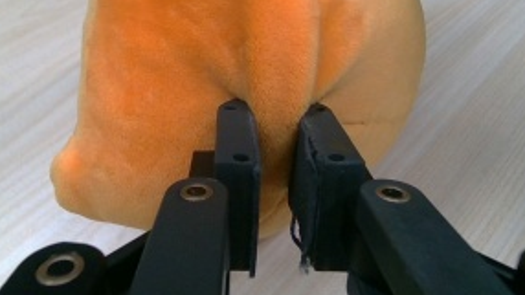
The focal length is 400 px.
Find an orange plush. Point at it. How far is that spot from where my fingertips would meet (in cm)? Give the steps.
Where the fingertips would meet: pixel (273, 134), depth ≈ 11.2 cm
Orange plush: pixel (254, 8), depth ≈ 8.8 cm
Ahead = object depth − fingertip depth = 8.8 − 11.2 = -2.4 cm
Right of the fingertips ≈ -0.6 cm
Down from the fingertips ≈ -2.9 cm
Straight-line distance = √(ahead² + right² + down²) = √((-2.4)² + (-0.6)² + (-2.9)²) = 3.8 cm
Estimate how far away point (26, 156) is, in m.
0.203
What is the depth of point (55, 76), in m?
0.235
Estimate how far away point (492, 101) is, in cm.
21.9
